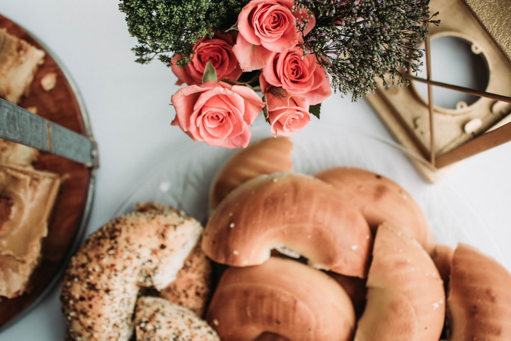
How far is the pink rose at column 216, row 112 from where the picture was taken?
11.3 in
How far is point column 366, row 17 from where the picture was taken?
10.9 in
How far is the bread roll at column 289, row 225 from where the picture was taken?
15.3 in
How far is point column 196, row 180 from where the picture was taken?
18.5 in
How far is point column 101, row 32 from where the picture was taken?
19.3 in
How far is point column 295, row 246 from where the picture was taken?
15.7 in
